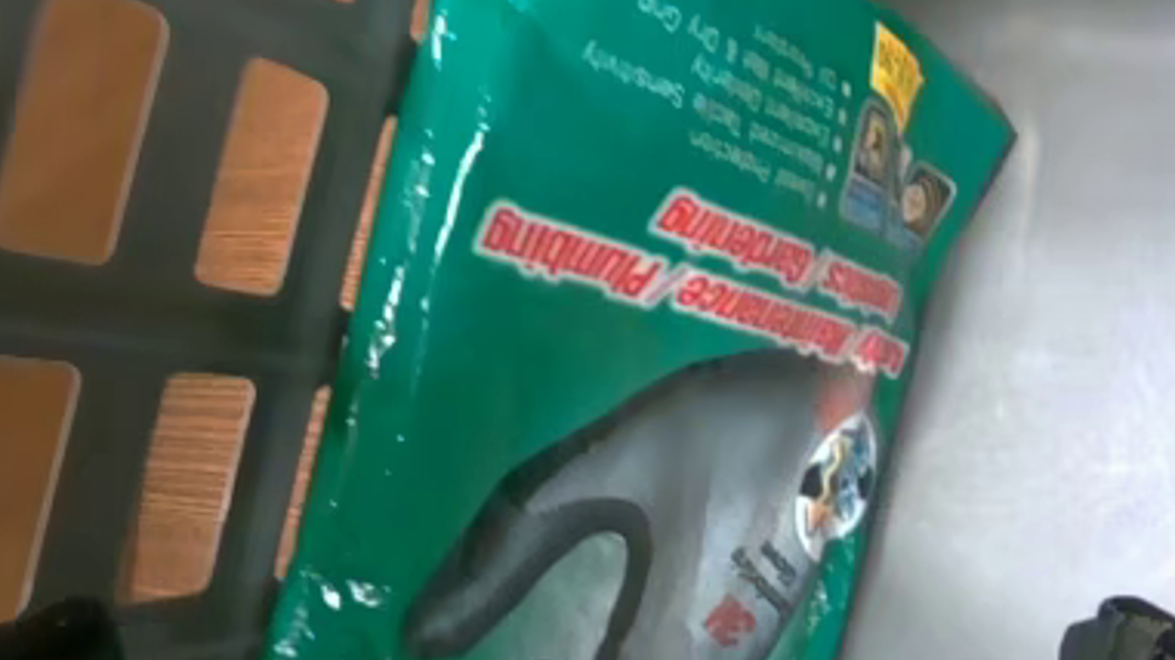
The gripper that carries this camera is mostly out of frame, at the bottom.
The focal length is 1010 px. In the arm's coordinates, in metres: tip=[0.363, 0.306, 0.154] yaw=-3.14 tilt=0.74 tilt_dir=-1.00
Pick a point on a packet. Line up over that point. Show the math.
Packet: at (701, 149)
Where the gripper would land: (855, 548)
Offset right in the picture: about -0.003 m
Offset up in the picture: about 0.060 m
Picture right, in the arm's axes = (cos(yaw), sin(yaw)) = (cos(-3.14), sin(-3.14)) = (-1.000, -0.002)
Picture up, in the arm's axes = (-sin(yaw), cos(yaw)) = (0.002, -1.000)
Move = offset right * picture right + offset up * picture up = -0.003 * (-1.000, -0.002) + 0.060 * (0.002, -1.000) = (0.003, -0.060) m
New position = tip + move = (0.363, 0.306) + (0.003, -0.060) = (0.366, 0.246) m
Distance to move = sqrt(0.003^2 + (-0.060)^2) = 0.060 m
Lined up already (within 0.02 m)? 0.060 >= 0.02, so no
